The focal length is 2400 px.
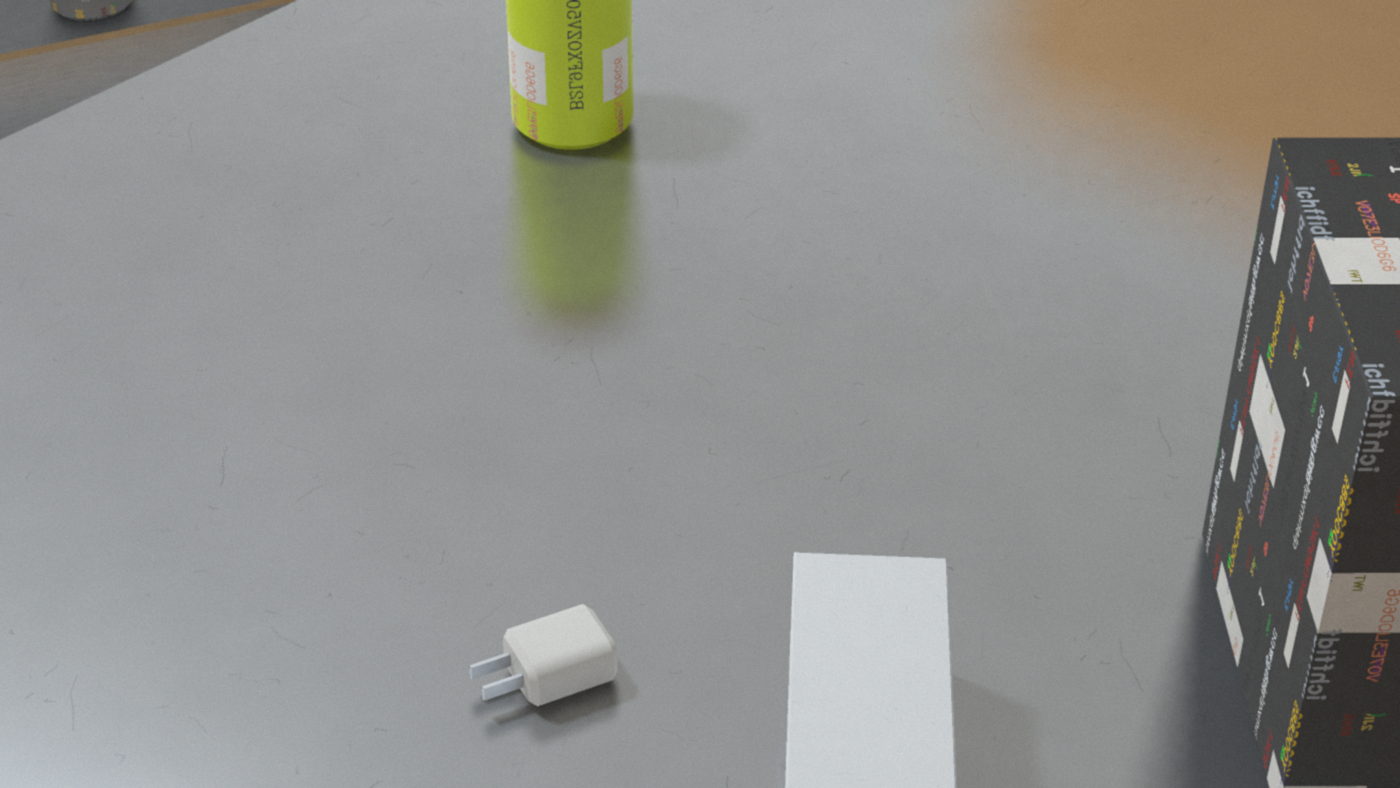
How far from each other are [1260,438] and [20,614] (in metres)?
0.50

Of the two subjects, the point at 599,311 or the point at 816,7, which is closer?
the point at 599,311

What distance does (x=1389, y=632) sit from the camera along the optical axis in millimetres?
832

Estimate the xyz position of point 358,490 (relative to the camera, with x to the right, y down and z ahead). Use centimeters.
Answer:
(-14.7, 4.2, 103.3)

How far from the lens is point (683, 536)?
1010mm

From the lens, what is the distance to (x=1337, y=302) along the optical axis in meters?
0.81

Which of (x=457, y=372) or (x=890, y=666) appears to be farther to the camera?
(x=457, y=372)

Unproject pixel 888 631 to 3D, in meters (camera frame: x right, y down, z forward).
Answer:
(0.069, 0.087, 0.881)

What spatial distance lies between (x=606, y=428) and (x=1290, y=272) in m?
0.33

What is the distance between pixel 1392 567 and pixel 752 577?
0.28 meters

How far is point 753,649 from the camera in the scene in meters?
0.96

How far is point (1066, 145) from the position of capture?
4.120ft

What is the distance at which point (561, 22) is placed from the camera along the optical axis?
1197 millimetres

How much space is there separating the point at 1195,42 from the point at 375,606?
24.32 inches

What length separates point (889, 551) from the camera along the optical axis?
1004mm

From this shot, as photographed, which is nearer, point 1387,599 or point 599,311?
point 1387,599

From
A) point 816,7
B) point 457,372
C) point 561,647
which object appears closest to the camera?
point 561,647

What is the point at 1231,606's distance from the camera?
95.9 cm

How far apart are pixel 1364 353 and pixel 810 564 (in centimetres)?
22.9

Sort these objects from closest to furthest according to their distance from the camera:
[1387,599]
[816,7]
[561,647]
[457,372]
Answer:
1. [1387,599]
2. [561,647]
3. [457,372]
4. [816,7]

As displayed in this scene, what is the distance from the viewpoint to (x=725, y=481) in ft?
3.41

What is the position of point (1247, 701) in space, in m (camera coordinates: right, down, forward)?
(0.213, 0.120, 0.933)

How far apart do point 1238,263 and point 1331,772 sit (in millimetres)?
360
